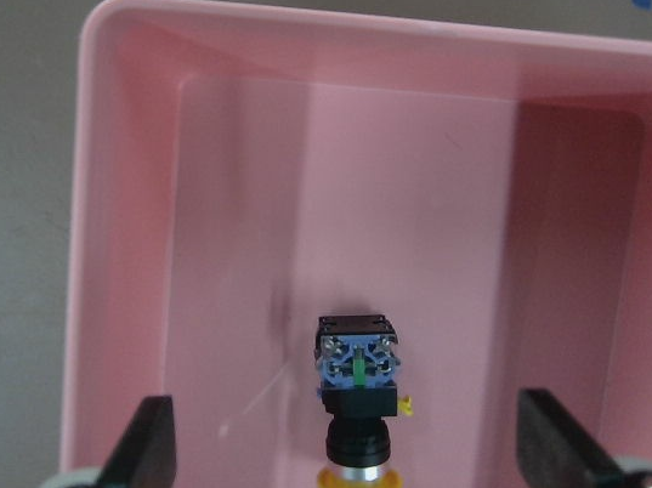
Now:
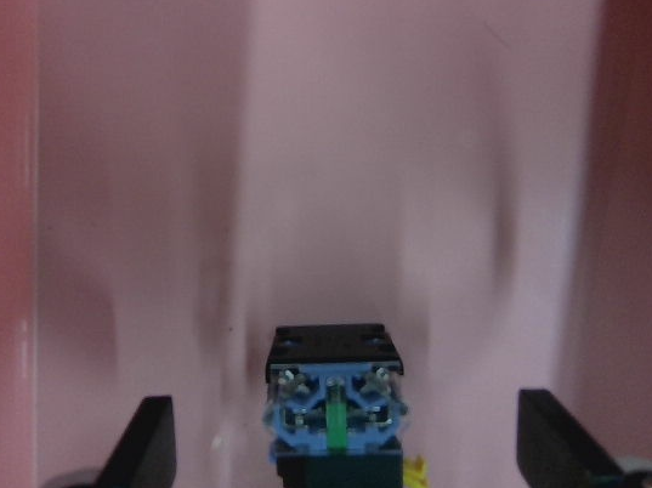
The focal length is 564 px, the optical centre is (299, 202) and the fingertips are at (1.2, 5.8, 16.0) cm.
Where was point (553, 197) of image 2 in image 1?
[487, 239]
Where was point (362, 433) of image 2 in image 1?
[373, 376]
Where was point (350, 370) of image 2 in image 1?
[367, 339]
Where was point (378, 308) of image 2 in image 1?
[380, 307]
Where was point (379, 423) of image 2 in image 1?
[383, 370]
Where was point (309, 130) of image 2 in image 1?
[340, 197]
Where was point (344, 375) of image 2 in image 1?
[363, 342]
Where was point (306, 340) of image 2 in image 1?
[339, 323]
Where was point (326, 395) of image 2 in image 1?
[352, 354]
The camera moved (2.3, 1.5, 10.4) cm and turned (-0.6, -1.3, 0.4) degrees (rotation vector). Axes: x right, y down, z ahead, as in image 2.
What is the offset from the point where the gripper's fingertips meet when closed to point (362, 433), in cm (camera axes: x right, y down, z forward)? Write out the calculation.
In image 1: (373, 376)
Lens distortion: small
With the camera's turn undone = (373, 376) rotated by (0.6, 1.3, -0.4) degrees = (387, 370)
Shift in y = 370 − 433 = -63 px
Pixels from centre = 370 − 202 = 168 px
Depth = (focal length × move down − pixels from centre × move ahead) ÷ shift = (564 × 1.5 − 168 × 10.4) ÷ (-63) = (846 − 1747.2) ÷ (-63) = -901.2 ÷ (-63) = 14.3 cm
Right of the camera = (x − centre x) × depth ÷ focal length = (362 − 299) × 14.3 ÷ 564 = 1.6 cm
Down from the camera = (y − centre y) × depth ÷ focal length = (433 − 202) × 14.3 ÷ 564 = 5.9 cm
From the fingertips = (right, down, depth) − fingertips = (1.6, 5.9, 14.3) − (1.2, 5.8, 16.0) = (0.4, 0.1, -1.7) cm
Would closing now pinch that exact spot? yes
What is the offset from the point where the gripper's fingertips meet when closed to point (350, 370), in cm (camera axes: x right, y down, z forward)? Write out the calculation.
In image 1: (367, 339)
Lens distortion: small
With the camera's turn undone = (367, 339) rotated by (0.6, 1.3, -0.4) degrees = (381, 333)
Shift in y = 333 − 370 = -37 px
Pixels from centre = 333 − 202 = 131 px
Depth = (focal length × move down − pixels from centre × move ahead) ÷ shift = (564 × 1.5 − 131 × 10.4) ÷ (-37) = (846 − 1362.4) ÷ (-37) = -516.4 ÷ (-37) = 14.0 cm
Right of the camera = (x − centre x) × depth ÷ focal length = (350 − 299) × 14.0 ÷ 564 = 1.3 cm
Down from the camera = (y − centre y) × depth ÷ focal length = (370 − 202) × 14.0 ÷ 564 = 4.2 cm
From the fingertips = (right, down, depth) − fingertips = (1.3, 4.2, 14.0) − (1.2, 5.8, 16.0) = (0.1, -1.6, -2.0) cm
Would closing now pinch that exact spot? no
